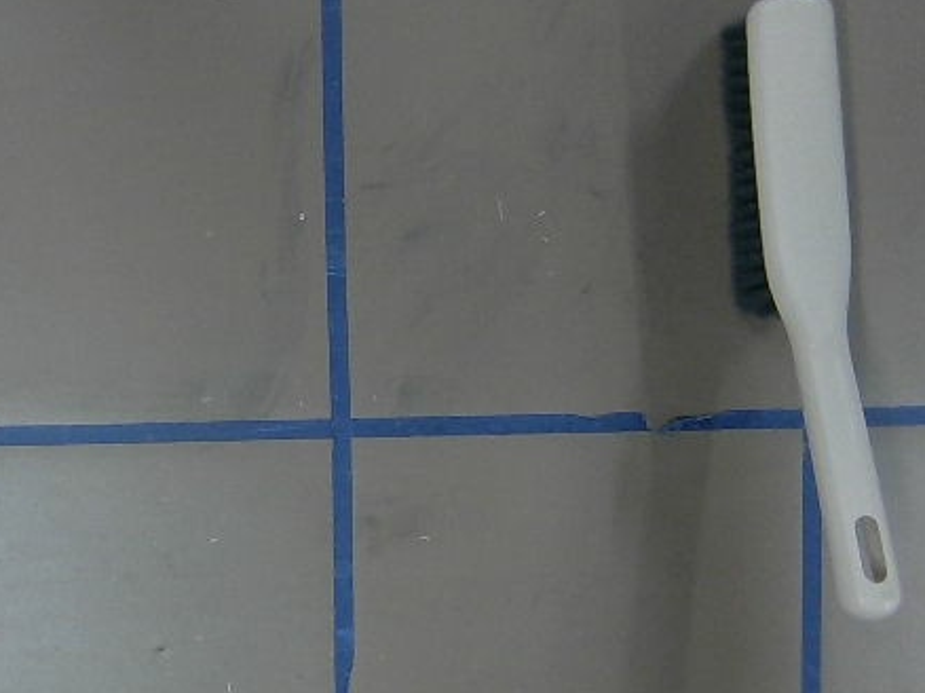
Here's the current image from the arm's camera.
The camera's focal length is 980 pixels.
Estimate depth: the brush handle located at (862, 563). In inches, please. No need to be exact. 16
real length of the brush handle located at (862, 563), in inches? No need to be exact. 5
